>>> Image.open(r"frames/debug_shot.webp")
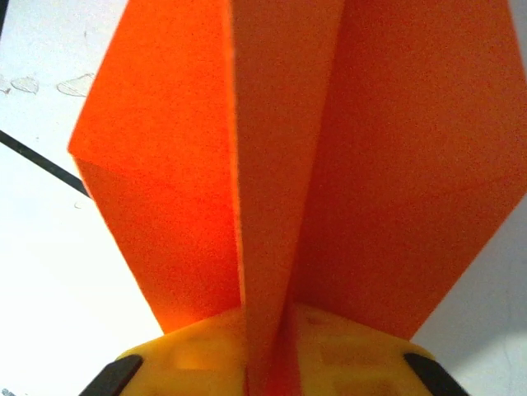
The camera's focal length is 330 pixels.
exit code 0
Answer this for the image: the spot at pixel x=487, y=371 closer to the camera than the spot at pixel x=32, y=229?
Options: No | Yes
Yes

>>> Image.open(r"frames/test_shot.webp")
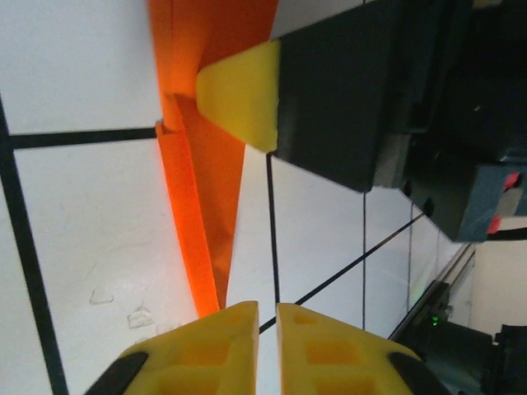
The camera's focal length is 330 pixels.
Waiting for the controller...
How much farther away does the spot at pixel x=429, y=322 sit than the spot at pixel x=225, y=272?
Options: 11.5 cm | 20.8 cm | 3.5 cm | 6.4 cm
20.8 cm

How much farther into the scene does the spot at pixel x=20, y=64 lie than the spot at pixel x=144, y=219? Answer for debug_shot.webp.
2.1 cm.

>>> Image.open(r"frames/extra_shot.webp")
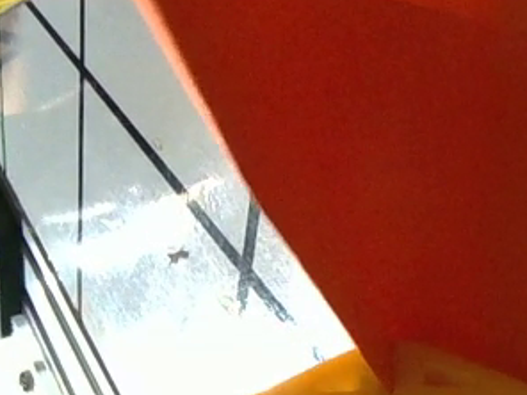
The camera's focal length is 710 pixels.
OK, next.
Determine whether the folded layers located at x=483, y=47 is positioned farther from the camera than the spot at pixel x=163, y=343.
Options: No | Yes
No

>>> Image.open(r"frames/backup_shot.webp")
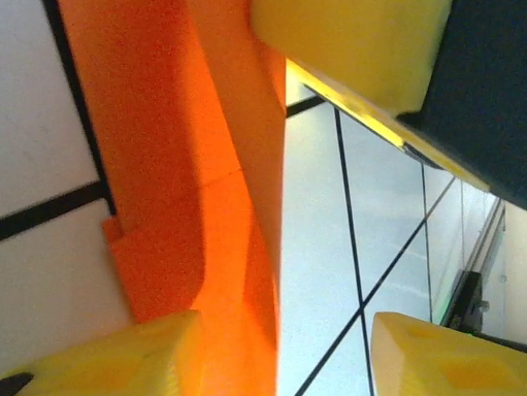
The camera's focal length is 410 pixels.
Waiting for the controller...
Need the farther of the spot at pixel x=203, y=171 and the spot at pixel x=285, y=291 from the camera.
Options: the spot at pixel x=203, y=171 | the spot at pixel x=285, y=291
the spot at pixel x=285, y=291

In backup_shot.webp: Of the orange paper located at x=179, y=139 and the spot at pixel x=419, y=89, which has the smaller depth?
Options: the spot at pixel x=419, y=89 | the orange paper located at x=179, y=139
the spot at pixel x=419, y=89

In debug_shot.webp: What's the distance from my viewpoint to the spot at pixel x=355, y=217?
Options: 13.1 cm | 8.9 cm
8.9 cm

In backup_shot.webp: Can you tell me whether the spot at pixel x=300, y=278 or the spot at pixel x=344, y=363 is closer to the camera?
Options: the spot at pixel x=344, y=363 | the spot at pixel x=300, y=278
the spot at pixel x=300, y=278

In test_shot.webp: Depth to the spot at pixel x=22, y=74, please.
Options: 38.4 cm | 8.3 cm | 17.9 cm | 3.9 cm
8.3 cm

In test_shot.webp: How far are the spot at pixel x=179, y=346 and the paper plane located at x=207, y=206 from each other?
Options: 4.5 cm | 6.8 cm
6.8 cm

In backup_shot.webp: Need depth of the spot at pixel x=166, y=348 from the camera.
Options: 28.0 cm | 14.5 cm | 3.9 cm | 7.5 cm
7.5 cm

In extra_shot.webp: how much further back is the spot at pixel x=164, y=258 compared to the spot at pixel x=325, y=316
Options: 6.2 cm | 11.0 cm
6.2 cm

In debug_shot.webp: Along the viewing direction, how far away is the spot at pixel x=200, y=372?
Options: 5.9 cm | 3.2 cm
5.9 cm

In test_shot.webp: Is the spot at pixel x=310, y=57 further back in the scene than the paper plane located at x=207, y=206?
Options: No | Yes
No

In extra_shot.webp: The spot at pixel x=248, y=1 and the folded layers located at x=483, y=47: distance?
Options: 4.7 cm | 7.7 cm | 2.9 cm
2.9 cm

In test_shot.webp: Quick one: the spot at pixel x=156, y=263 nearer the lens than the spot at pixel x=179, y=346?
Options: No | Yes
No

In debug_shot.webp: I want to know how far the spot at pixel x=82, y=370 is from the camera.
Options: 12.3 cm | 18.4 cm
12.3 cm

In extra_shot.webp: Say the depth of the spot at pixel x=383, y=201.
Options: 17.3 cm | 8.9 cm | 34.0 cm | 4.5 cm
8.9 cm

